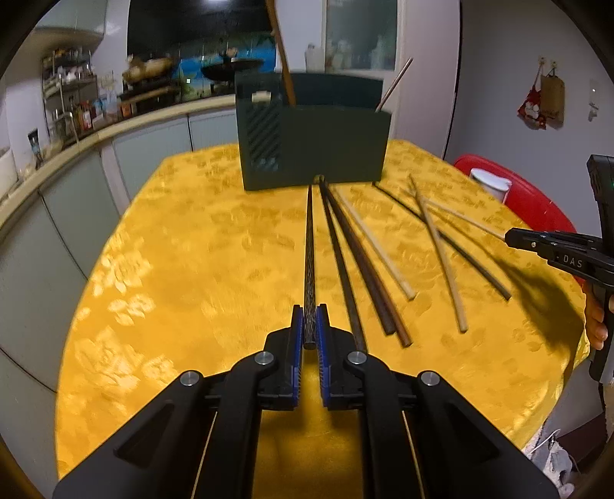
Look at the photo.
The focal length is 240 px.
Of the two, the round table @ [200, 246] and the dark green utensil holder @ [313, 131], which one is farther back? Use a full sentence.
Comparing the round table @ [200, 246] with the dark green utensil holder @ [313, 131], the object at greater depth is the dark green utensil holder.
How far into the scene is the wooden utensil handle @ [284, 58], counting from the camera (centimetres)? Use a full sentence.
The camera sees the wooden utensil handle @ [284, 58] at a depth of 19.5 centimetres.
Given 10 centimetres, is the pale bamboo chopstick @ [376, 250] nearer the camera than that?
no
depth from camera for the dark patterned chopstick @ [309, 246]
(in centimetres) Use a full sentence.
Looking through the camera, the dark patterned chopstick @ [309, 246] is about 22.3 centimetres away.
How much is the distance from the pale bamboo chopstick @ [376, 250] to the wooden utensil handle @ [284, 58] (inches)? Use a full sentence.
The straight-line distance between the pale bamboo chopstick @ [376, 250] and the wooden utensil handle @ [284, 58] is 9.3 inches.
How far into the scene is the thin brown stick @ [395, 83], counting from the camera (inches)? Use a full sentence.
Looking through the camera, the thin brown stick @ [395, 83] is about 11.0 inches away.
